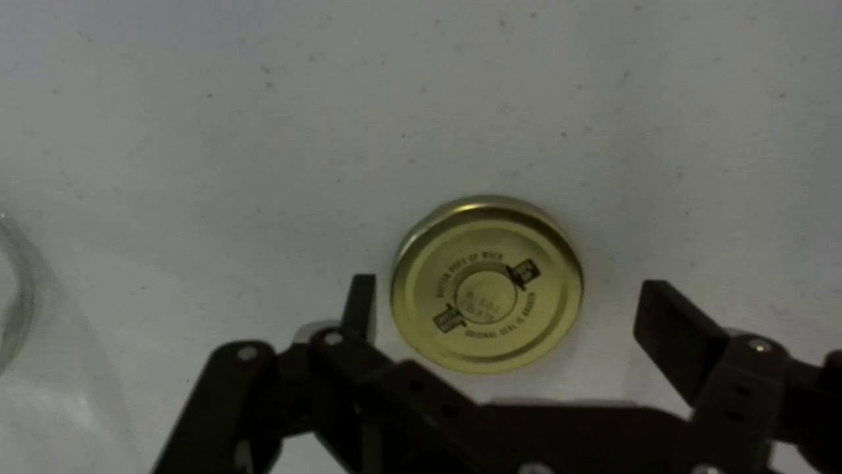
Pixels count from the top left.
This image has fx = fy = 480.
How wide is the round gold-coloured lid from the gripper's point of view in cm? 6.5 centimeters
